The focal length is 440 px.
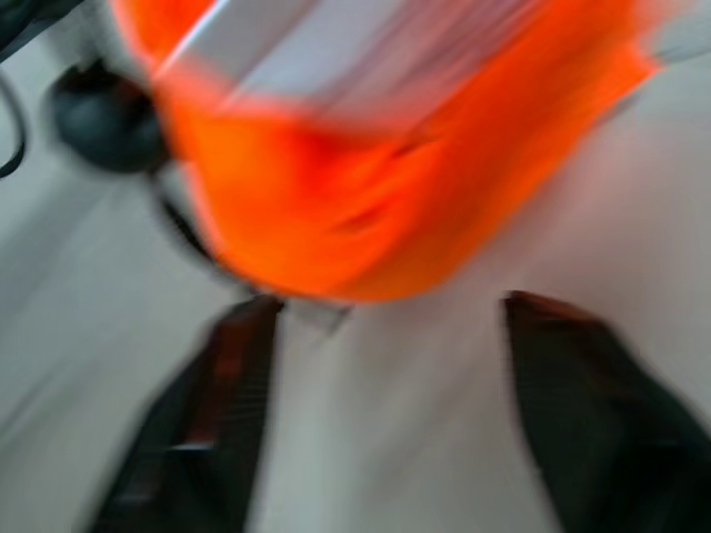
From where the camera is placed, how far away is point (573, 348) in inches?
2.81

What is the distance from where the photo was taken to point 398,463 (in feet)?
0.386

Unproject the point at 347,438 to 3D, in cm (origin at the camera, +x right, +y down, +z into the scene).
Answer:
(0.0, 5.0, 12.7)

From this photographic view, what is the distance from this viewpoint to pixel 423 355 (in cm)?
13.0

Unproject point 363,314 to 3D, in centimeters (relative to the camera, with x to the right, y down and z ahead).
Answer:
(0.5, 1.6, 14.6)

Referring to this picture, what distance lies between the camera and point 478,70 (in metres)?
0.082

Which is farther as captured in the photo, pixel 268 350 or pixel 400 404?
pixel 400 404

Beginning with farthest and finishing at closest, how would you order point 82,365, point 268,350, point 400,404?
point 82,365 > point 400,404 > point 268,350

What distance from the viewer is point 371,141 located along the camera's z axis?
90 millimetres

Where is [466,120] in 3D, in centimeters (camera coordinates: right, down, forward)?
(2.4, -2.9, 8.7)

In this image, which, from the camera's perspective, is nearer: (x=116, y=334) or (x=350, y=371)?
(x=350, y=371)

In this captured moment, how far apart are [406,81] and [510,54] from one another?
0.067 feet

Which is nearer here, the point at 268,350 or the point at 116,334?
the point at 268,350

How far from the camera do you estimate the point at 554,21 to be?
0.263ft

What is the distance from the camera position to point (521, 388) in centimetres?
8.8

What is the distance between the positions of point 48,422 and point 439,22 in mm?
205

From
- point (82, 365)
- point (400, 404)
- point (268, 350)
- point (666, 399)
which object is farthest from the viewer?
point (82, 365)

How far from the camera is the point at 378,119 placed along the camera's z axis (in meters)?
0.086

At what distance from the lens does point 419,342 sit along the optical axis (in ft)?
0.434

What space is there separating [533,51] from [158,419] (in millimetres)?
91

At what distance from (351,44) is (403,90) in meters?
0.013

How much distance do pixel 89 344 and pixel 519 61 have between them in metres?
0.204
